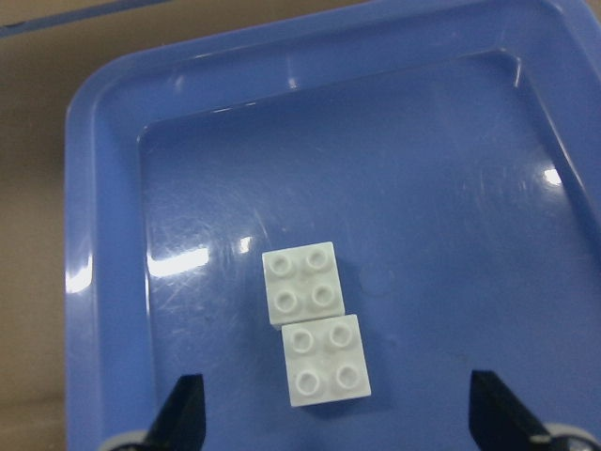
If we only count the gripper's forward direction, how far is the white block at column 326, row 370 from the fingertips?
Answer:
Counting only the direction the gripper points, the white block at column 326, row 370 is ahead of the jaw tips by 5.1 cm.
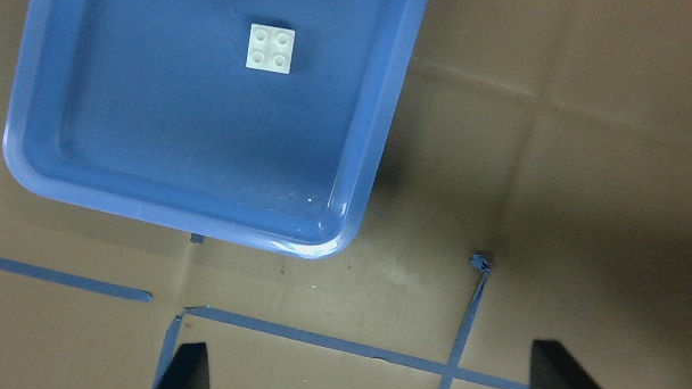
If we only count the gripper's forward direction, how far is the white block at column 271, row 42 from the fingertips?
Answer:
Counting only the direction the gripper points, the white block at column 271, row 42 is ahead of the jaw tips by 23.9 cm.
